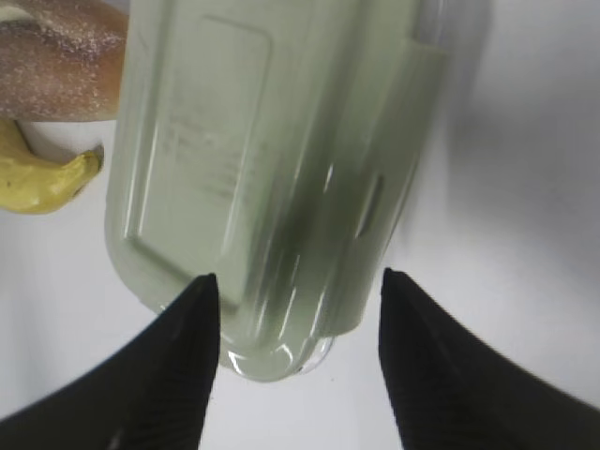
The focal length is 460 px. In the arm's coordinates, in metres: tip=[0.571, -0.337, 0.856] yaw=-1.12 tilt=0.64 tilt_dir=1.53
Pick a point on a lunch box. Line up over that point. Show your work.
Lunch box: pixel (262, 159)
Going straight down, the gripper lands at: (334, 284)
Gap right in the image ≈ -0.020 m
Gap up in the image ≈ 0.036 m
Image right, in the arm's axes = (cos(yaw), sin(yaw)) = (cos(-1.12), sin(-1.12)) = (0.436, -0.900)
Image up, in the arm's axes = (-sin(yaw), cos(yaw)) = (0.900, 0.436)
Move = gap right × image right + gap up × image up = -0.020 × (0.436, -0.900) + 0.036 × (0.900, 0.436) = (0.024, 0.034) m
Target = tip + move = (0.571, -0.337) + (0.024, 0.034) = (0.595, -0.303) m
Distance to move = √(0.024² + 0.034²) = 0.042 m
Already lined up (within 0.02 m)? 0.042 ≥ 0.02, so no
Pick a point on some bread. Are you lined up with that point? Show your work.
Bread: pixel (55, 66)
Going straight down, the gripper lands at: (334, 284)
Gap right in the image ≈ -0.141 m
Gap up in the image ≈ 0.075 m
Image right, in the arm's axes = (cos(yaw), sin(yaw)) = (cos(-1.12), sin(-1.12)) = (0.436, -0.900)
Image up, in the arm's axes = (-sin(yaw), cos(yaw)) = (0.900, 0.436)
Move = gap right × image right + gap up × image up = -0.141 × (0.436, -0.900) + 0.075 × (0.900, 0.436) = (0.006, 0.160) m
Target = tip + move = (0.571, -0.337) + (0.006, 0.160) = (0.577, -0.177) m
Distance to move = √(0.006² + 0.160²) = 0.160 m
Lined up (within 0.02 m)? 0.160 ≥ 0.02, so no
